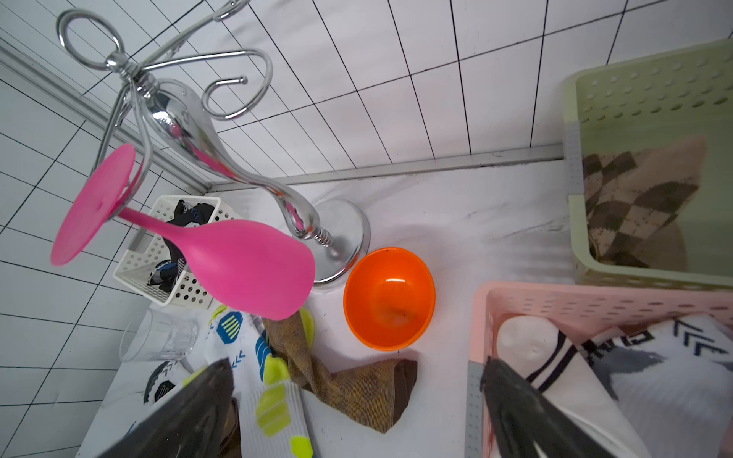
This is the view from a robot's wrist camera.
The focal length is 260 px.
Lateral avoidance of the green basket seen at x=635, y=105: which direction should the gripper move?
left
Image question: is the sock seen at x=535, y=349 up or down from the green basket seen at x=635, y=105?
down
If the pink basket seen at x=584, y=310 had to go to where the green basket seen at x=635, y=105 is, what would the move be in the camera's left/right, up/down and forward/back directions? Give it in cm.
10.3 right / 19.4 up / 5.3 forward
